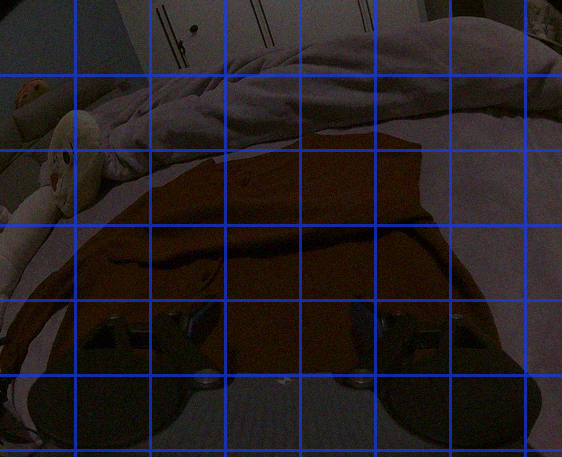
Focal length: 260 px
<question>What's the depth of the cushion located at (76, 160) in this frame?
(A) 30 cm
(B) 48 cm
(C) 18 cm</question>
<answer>(B)</answer>
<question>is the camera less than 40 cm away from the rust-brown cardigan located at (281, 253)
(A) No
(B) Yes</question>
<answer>(B)</answer>
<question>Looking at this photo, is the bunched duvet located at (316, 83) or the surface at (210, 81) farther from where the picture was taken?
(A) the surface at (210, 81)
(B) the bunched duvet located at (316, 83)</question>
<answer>(A)</answer>
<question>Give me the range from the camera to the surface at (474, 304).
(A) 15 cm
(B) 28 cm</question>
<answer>(A)</answer>
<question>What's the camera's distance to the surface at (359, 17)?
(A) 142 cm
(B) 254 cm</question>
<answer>(A)</answer>
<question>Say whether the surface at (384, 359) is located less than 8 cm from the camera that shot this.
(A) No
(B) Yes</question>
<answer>(B)</answer>
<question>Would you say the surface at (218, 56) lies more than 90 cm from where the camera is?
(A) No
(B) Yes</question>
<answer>(B)</answer>
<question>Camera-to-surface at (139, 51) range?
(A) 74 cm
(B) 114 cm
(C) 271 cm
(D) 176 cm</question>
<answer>(D)</answer>
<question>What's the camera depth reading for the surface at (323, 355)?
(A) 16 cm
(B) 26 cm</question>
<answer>(A)</answer>
